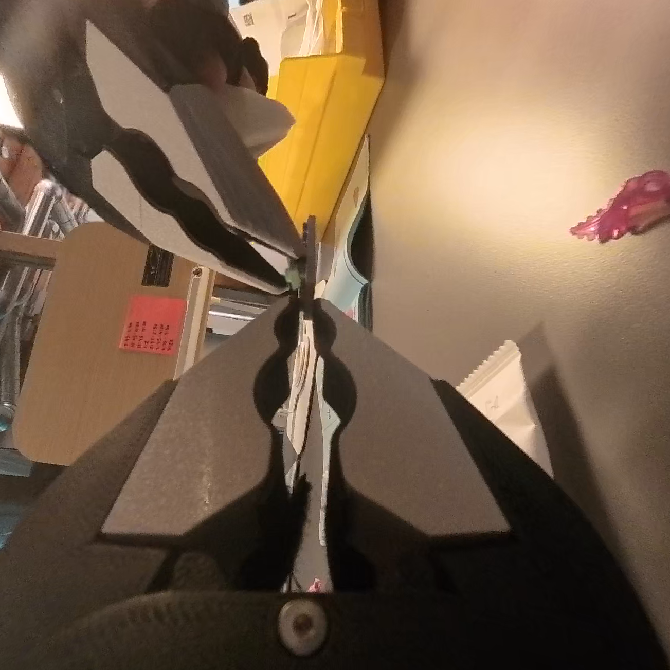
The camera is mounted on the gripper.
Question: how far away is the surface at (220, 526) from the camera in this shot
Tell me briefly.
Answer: About 2.5 in.

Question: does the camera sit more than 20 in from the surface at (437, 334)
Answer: no

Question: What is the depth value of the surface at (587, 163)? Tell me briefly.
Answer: 5.5 in or so.

